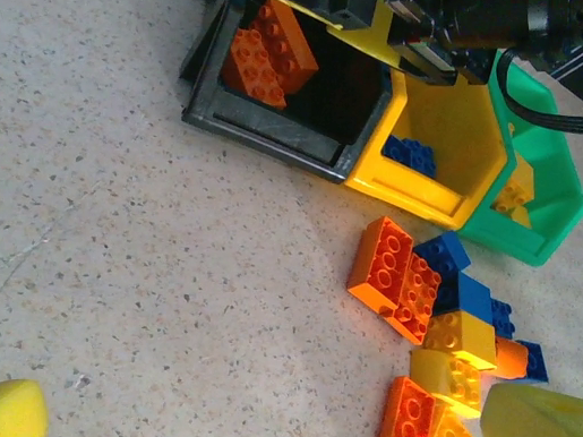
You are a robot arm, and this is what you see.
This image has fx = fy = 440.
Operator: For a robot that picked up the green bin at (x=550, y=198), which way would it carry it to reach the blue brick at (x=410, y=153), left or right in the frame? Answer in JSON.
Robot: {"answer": "left"}
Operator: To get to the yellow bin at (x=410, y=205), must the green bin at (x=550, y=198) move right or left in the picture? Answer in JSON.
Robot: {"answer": "left"}
